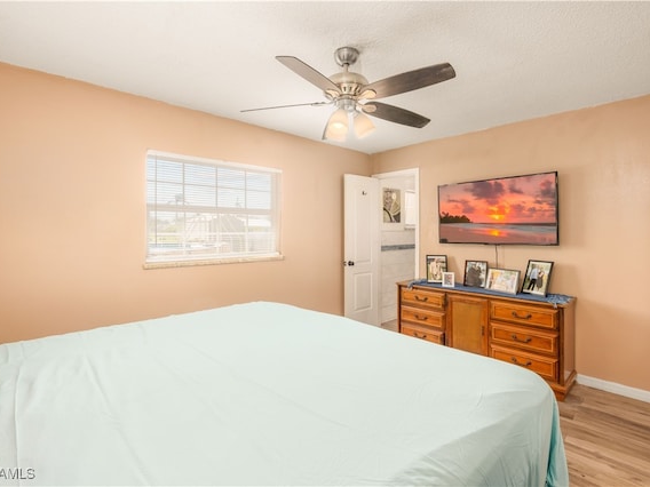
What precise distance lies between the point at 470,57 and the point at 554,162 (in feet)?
5.39

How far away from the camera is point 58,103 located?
7.95ft

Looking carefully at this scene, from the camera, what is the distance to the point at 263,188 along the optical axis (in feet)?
12.1

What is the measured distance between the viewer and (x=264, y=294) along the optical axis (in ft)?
11.8

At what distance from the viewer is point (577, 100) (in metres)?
2.86

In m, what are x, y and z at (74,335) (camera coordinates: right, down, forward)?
(-1.37, 0.50, 1.85)

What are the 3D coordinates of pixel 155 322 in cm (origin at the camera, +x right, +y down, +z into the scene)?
(-104, 49, 208)

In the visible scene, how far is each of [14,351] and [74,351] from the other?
27cm

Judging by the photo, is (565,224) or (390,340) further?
(565,224)

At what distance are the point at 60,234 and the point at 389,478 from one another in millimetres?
2705

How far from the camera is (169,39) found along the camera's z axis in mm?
1982

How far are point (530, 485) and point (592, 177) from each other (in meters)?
2.87

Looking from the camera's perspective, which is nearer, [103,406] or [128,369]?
[103,406]

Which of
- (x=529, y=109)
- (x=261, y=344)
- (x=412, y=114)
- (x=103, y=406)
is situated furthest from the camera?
(x=529, y=109)

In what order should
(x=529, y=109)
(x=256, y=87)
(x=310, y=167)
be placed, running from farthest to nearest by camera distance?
(x=310, y=167) → (x=529, y=109) → (x=256, y=87)

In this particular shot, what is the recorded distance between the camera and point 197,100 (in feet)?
9.36

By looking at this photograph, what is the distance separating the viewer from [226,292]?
10.9 feet

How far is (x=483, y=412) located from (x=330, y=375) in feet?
1.81

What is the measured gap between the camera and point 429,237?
4.12 meters

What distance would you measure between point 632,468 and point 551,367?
0.87 metres

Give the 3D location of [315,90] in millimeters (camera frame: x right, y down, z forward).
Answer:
(-77, -1168, 2618)

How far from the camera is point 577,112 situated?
3.08 m

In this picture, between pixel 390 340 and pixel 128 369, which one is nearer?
pixel 128 369
